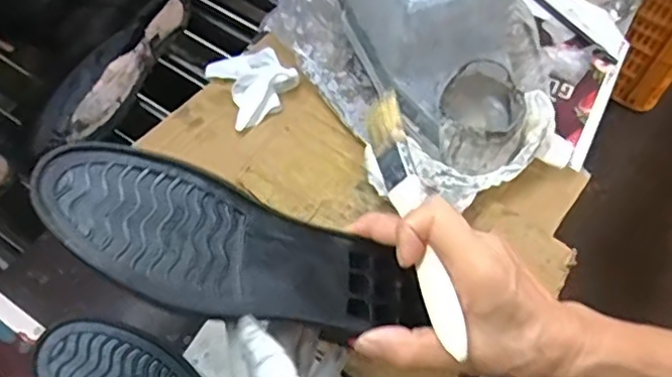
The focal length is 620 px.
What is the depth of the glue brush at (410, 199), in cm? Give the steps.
Opposite edges: (377, 100), (457, 360)
Physical size across the line of sight ≈ 15.5 cm
Apparent size = √((457 - 377)² + (360 - 100)²) = 272 px
Depth = focal length · physical size / apparent size = 620 · 15.5 / 272 = 35.3 cm
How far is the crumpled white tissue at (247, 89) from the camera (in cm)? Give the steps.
Opposite edges: (205, 70), (299, 81)
Physical size across the line of sight ≈ 8.5 cm
Apparent size = √((299 - 205)² + (81 - 70)²) = 95 px
Depth = focal length · physical size / apparent size = 620 · 8.5 / 95 = 55.5 cm
